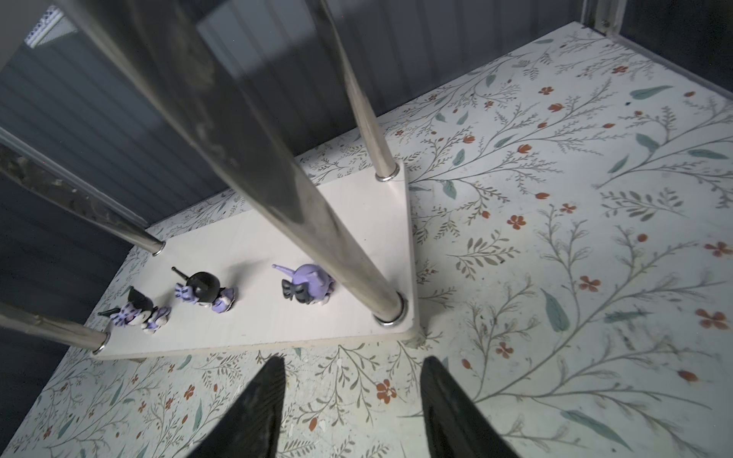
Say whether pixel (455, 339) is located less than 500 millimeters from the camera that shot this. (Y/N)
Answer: Y
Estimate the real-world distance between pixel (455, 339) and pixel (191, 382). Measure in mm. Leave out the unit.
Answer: 350
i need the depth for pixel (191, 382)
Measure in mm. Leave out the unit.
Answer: 352
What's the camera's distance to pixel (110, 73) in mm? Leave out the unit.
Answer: 507
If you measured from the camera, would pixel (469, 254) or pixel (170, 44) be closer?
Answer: pixel (170, 44)
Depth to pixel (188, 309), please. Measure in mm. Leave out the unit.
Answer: 336
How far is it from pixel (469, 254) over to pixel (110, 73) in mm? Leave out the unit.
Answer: 716
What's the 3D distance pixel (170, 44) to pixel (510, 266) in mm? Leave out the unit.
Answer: 284
